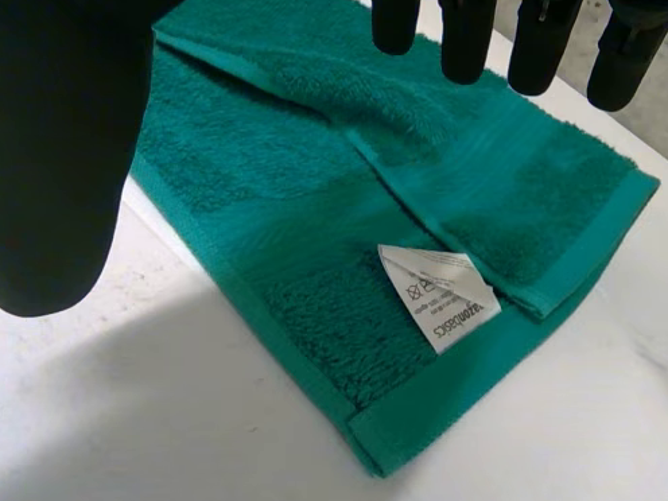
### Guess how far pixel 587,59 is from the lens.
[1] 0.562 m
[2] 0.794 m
1

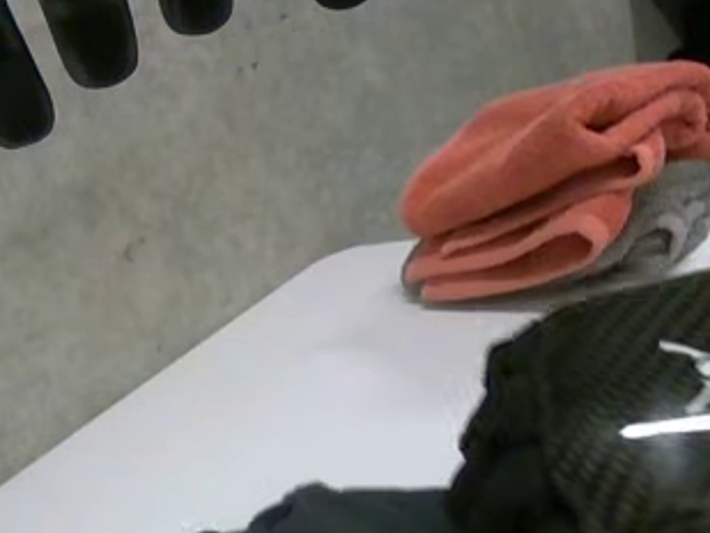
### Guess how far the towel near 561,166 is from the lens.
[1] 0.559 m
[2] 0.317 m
1

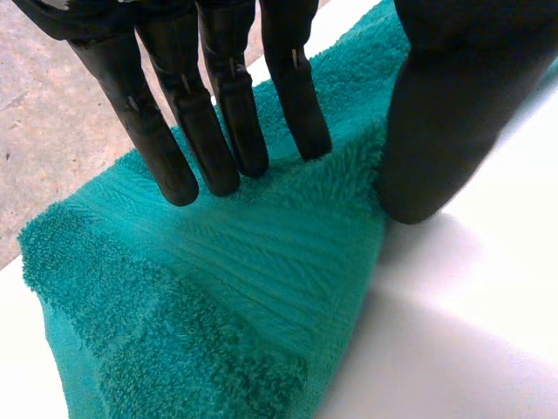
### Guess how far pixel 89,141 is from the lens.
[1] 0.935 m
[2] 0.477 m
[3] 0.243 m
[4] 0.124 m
2

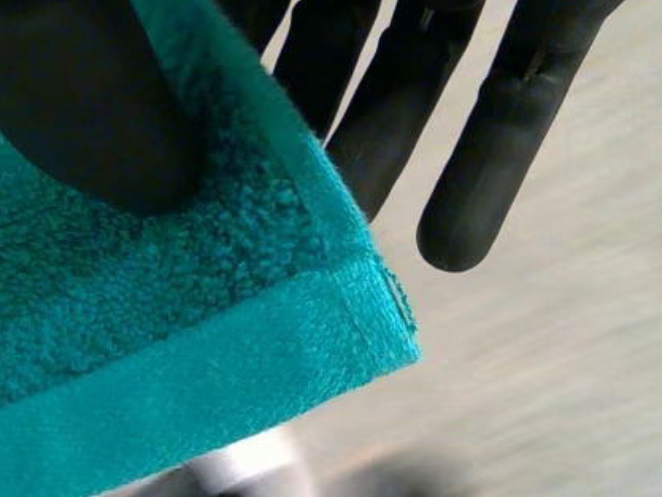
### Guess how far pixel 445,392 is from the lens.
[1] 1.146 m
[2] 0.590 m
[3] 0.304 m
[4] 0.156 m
2

